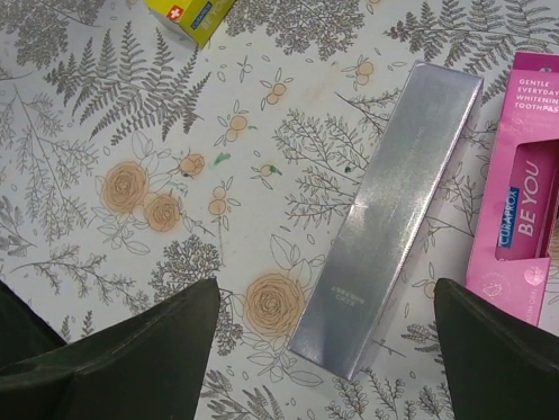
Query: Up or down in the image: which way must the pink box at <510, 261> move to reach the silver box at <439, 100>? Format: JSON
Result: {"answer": "up"}
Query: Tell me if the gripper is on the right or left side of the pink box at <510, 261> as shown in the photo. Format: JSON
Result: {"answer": "left"}
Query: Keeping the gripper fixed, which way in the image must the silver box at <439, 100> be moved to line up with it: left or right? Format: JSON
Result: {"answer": "left"}
